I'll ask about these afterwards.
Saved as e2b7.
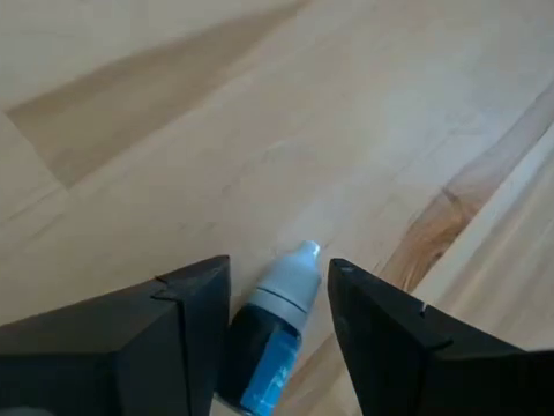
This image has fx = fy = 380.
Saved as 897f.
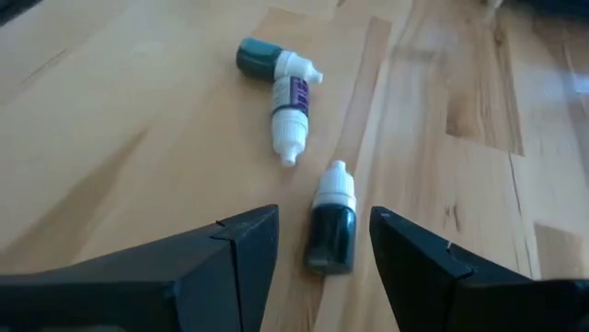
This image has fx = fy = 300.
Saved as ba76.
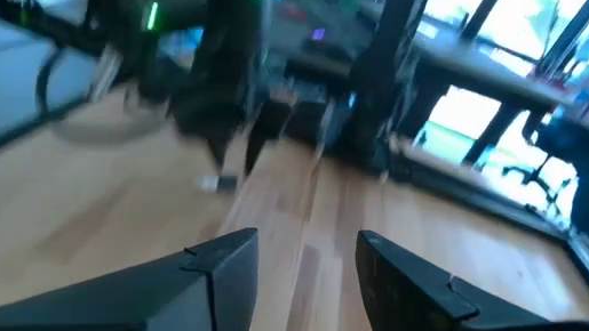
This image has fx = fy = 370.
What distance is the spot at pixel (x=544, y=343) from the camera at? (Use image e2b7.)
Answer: Approximately 0.120 m.
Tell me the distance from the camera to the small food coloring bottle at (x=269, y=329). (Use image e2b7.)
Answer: The small food coloring bottle at (x=269, y=329) sits about 0.089 m away.
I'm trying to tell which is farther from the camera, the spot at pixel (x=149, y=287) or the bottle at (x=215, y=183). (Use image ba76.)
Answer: Looks like the bottle at (x=215, y=183).
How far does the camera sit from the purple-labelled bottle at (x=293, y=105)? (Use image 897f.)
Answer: I'd estimate 0.140 m.
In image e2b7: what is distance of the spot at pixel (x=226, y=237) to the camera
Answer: 0.097 m or so.
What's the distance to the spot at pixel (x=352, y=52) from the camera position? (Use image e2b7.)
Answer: About 0.122 m.
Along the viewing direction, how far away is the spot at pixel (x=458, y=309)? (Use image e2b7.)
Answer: Depth: 0.113 m.
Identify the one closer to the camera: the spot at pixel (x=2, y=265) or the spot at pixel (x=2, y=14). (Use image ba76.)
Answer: The spot at pixel (x=2, y=265) is in front.
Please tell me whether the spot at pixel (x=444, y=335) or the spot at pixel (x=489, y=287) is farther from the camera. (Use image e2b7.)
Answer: That would be the spot at pixel (x=489, y=287).
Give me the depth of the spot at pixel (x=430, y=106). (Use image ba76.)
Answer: Roughly 0.905 m.
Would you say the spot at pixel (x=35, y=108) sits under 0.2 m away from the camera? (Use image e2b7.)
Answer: yes
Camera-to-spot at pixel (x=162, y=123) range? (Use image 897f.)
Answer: It's roughly 0.150 m from the lens.
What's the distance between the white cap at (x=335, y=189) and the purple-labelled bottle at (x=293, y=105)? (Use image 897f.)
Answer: Looks like 0.046 m.
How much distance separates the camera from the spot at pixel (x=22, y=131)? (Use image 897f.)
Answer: I'd estimate 0.140 m.
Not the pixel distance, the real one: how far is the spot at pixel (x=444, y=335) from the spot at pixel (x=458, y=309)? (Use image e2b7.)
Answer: It comes to 0.055 m.
